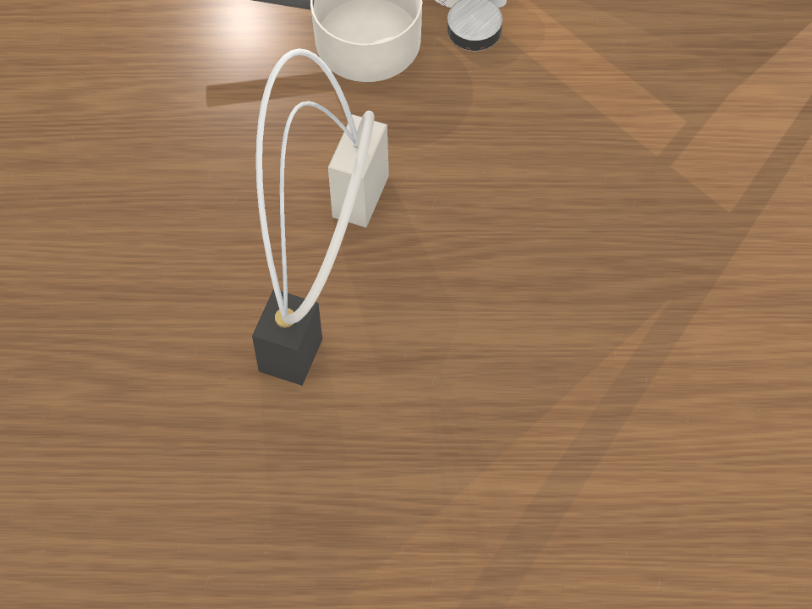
<question>Estimate how far from the lens the can at (474, 24) is.
A) 0.33 metres B) 2.63 metres C) 0.66 metres D) 1.32 metres</question>
<answer>B)</answer>
<question>Distance of pixel (3, 131) relative to the can at (474, 24)?
A) 0.74 metres B) 0.34 metres C) 0.23 metres D) 0.50 metres</question>
<answer>A)</answer>
<question>how about pixel (379, 150), is it farther than 5 metres from the camera
A) Yes B) No</question>
<answer>B)</answer>
<question>Checking: how far is pixel (688, 228) from my camera right now?
A) 1.31 metres B) 9.02 metres C) 2.49 metres D) 4.74 metres</question>
<answer>C)</answer>
<question>What distance separates pixel (772, 321) from the camera?
A) 2.41 metres B) 1.55 metres</question>
<answer>A)</answer>
<question>Camera distance of pixel (274, 286)?
A) 0.48 metres B) 1.04 metres C) 2.27 metres</question>
<answer>C)</answer>
